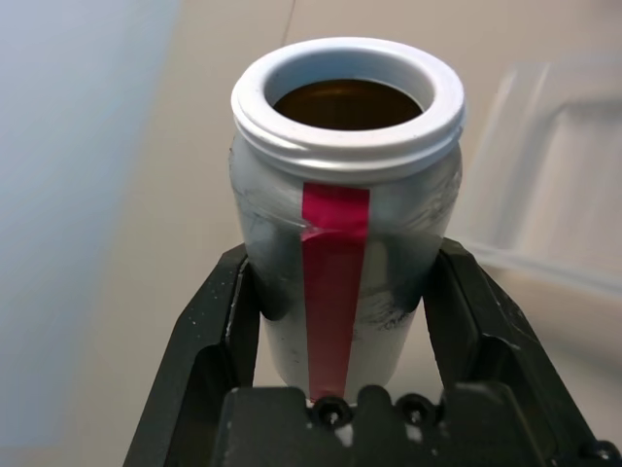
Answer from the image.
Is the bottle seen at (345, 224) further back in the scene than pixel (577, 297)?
No
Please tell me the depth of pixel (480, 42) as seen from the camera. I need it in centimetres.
25.4 cm from the camera.
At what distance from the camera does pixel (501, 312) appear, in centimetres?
About 8.2 cm.
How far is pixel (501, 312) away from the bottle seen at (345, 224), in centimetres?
My estimate is 4.0 cm.
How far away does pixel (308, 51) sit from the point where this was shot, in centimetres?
I'd say 8.7 cm.
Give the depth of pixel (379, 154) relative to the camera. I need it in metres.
It's 0.068 m away.
